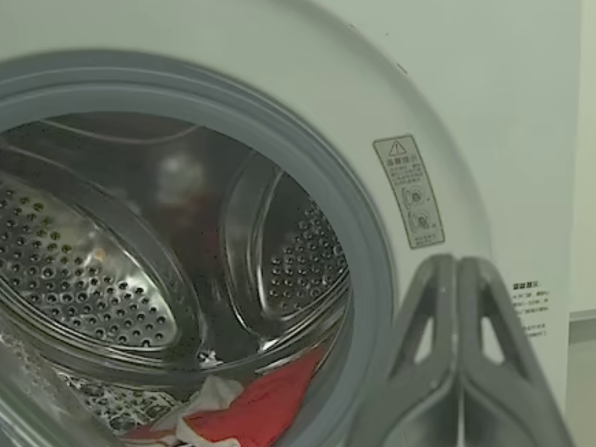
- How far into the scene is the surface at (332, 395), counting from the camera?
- 41.1 centimetres.
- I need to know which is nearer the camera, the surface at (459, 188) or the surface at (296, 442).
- The surface at (459, 188).
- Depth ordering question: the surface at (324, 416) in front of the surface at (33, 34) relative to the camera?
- No.
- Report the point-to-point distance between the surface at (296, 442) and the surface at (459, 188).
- 18.3 centimetres.
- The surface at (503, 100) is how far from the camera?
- 35.2 centimetres.
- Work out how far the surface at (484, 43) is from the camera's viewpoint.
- 34.2 centimetres.
